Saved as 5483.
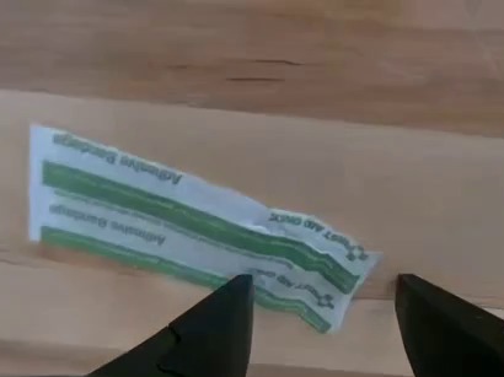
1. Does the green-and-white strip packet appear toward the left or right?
Left.
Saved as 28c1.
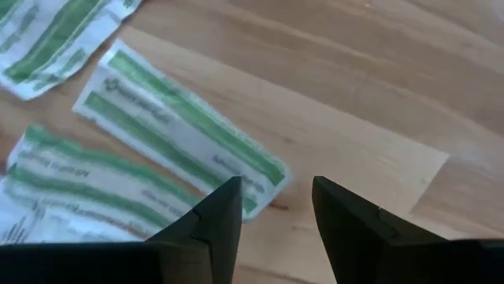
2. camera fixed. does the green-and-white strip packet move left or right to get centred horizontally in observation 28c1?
Right.
